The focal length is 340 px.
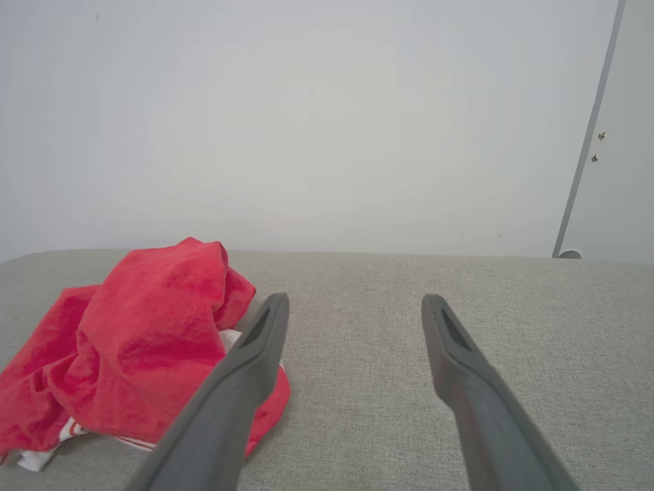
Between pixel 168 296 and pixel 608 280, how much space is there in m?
0.46

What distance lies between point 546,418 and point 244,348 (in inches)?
9.65

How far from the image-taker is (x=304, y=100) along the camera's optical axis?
0.55 m

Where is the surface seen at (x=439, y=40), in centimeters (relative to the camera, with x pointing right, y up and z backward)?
(16.1, 29.4, -47.0)

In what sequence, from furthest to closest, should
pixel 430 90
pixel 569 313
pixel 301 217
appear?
pixel 301 217 → pixel 430 90 → pixel 569 313

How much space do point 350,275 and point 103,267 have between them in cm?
37.1

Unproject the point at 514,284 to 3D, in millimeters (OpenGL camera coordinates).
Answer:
(213, -45, -370)

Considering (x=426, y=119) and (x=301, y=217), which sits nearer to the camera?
(x=426, y=119)

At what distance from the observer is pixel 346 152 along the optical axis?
22.67 inches

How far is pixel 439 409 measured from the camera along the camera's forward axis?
0.798ft

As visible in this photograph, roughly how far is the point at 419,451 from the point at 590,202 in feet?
1.95

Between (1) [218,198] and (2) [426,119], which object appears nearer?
(2) [426,119]

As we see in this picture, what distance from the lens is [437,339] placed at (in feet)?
0.29

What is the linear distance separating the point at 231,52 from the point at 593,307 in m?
0.60

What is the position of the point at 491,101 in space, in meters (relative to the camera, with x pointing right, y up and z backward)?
(0.250, 0.218, -0.494)

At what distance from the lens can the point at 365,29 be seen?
483 millimetres

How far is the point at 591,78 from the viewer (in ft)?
1.47

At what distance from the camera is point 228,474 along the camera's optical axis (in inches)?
2.69

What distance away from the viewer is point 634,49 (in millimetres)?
453

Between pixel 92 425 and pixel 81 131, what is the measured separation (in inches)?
25.01

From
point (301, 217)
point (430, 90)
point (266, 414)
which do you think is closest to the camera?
point (266, 414)

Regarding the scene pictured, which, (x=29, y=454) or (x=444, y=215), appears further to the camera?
(x=444, y=215)

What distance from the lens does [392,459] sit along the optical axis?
217 millimetres
